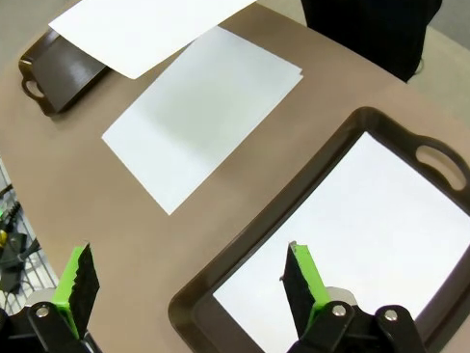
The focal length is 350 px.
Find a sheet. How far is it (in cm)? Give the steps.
Location: (220, 89)
Edges: (135, 176), (259, 48)
Size in the image = √((259 − 135)² + (176 − 48)²) = 178 px
True size ≈ 29.9 cm
Depth = focal length × true size ÷ size in the image = 350 × 29.9 ÷ 178 = 58.8 cm
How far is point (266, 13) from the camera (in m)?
0.605
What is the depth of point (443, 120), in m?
0.402
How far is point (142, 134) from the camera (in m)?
0.580
